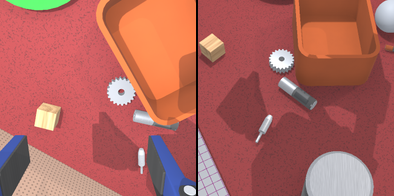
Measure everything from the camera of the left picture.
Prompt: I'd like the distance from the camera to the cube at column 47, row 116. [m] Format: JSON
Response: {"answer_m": 0.290}

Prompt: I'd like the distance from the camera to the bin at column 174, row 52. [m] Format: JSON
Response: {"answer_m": 0.271}

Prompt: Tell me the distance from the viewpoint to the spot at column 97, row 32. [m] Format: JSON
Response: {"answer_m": 0.274}

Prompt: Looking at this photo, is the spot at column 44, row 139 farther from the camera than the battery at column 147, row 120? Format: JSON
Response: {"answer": true}

